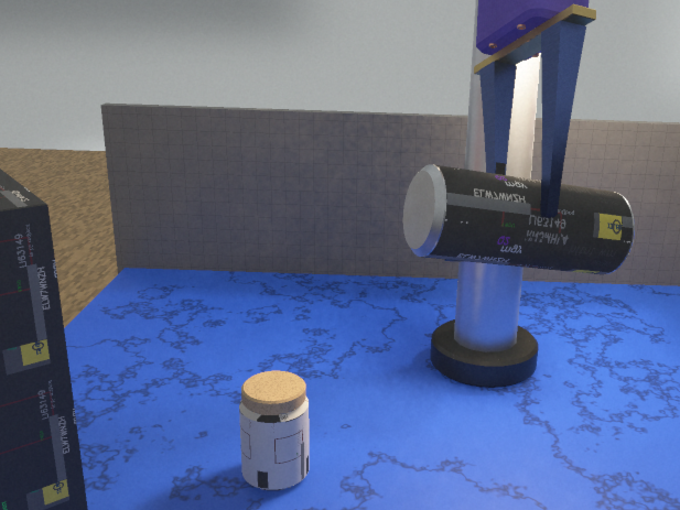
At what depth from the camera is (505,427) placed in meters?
0.797

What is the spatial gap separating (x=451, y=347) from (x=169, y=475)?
1.190ft

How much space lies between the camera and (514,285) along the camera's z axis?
0.869 meters

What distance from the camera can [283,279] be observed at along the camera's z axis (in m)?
1.208

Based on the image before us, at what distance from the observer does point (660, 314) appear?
108.0cm

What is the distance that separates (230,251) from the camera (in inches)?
48.35

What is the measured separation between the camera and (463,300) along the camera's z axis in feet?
2.913

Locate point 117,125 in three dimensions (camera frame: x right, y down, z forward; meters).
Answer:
(-0.344, -0.202, 1.171)

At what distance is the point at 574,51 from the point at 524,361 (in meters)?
0.540

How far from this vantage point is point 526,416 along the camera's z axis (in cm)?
81.8

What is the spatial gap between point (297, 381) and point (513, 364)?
0.983 feet

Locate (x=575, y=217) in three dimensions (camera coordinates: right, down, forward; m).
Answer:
(0.137, -0.022, 0.418)

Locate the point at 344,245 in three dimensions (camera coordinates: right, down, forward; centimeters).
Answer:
(0.8, -1.6, 120.9)

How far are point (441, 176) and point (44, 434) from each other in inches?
12.85

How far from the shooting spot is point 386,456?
0.751m

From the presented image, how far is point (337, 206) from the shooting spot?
3.895 feet
